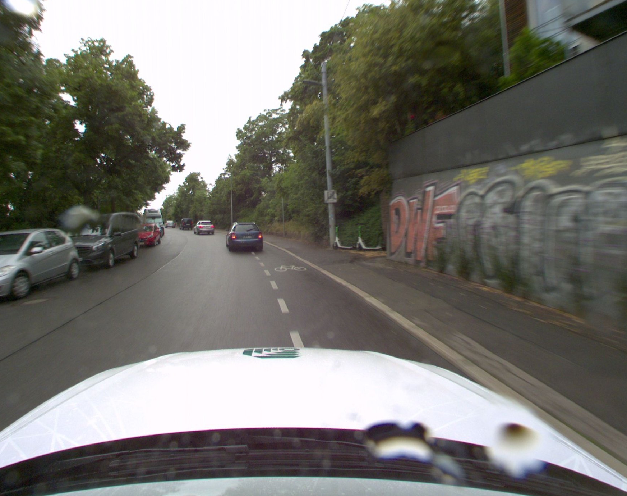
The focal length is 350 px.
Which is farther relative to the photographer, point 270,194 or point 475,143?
point 270,194

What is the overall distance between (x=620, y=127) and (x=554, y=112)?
105cm

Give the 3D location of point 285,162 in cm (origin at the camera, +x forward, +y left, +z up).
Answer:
(3982, 357, 989)

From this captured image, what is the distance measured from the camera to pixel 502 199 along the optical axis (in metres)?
6.78

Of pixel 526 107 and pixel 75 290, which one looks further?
pixel 75 290

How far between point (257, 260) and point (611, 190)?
393 inches

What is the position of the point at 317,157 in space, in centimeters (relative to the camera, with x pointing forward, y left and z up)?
(1910, -8, 497)

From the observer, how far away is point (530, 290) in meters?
6.18

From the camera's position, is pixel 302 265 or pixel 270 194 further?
pixel 270 194

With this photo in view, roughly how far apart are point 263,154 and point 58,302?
3545 centimetres

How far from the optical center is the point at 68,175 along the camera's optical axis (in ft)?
49.9

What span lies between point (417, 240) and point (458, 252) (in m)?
1.93

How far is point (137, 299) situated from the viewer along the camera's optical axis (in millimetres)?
6595

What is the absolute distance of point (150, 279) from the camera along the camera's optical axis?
898 cm

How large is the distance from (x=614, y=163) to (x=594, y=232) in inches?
36.6

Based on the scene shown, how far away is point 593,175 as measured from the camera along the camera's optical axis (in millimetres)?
5138

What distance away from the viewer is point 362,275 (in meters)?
8.77

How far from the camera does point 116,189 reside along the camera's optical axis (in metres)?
21.6

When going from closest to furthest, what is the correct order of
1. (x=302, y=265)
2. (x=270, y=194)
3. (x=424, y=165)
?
(x=424, y=165) < (x=302, y=265) < (x=270, y=194)

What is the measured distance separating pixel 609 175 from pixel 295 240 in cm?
1753

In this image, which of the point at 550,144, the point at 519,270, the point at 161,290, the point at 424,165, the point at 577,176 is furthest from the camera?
the point at 424,165

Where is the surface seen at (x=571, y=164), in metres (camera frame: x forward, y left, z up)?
(5.43, -3.60, 1.20)

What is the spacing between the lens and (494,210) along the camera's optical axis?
23.0ft
